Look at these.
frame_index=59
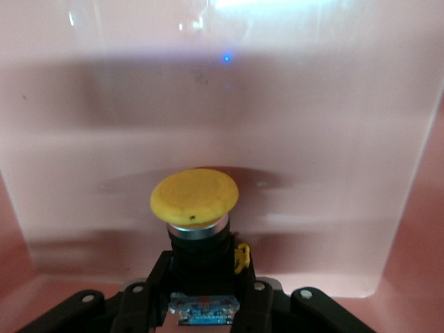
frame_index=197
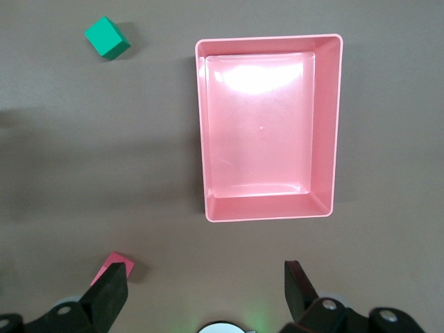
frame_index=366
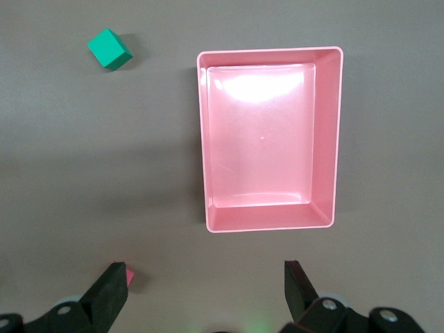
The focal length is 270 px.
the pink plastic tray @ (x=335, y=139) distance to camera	0.48 m
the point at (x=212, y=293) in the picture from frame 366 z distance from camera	0.66 m
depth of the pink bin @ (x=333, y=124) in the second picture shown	0.48 m
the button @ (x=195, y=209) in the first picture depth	0.12 m
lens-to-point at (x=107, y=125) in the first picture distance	0.13 m
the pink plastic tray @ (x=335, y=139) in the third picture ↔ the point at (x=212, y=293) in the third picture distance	0.46 m
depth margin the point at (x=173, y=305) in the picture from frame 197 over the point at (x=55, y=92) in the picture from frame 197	0.14 m
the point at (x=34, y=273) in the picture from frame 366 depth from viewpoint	0.64 m
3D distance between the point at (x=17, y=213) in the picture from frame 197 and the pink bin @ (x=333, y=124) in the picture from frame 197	0.71 m
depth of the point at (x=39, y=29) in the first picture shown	0.12 m
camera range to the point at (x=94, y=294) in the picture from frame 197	0.12 m
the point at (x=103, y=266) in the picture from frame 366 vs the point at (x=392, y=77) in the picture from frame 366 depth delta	0.10 m
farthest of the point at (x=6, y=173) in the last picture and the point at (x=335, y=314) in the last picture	the point at (x=6, y=173) in the last picture
